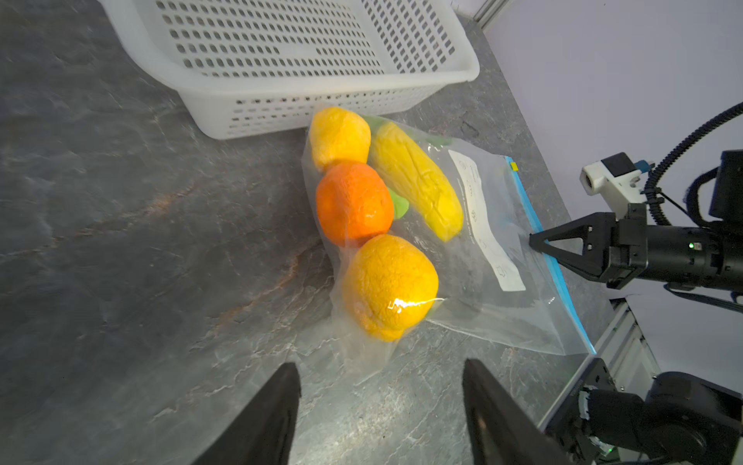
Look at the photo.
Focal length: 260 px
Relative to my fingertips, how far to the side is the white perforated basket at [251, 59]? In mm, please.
left 132
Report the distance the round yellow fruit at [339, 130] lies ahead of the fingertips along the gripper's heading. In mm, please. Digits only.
164
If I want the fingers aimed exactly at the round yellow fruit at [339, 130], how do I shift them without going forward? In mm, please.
left 27 and up 59
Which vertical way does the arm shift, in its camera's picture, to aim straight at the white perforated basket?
up
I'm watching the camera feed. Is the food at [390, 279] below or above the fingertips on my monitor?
above
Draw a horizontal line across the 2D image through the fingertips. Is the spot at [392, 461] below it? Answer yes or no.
yes
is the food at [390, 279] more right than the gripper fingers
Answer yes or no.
yes
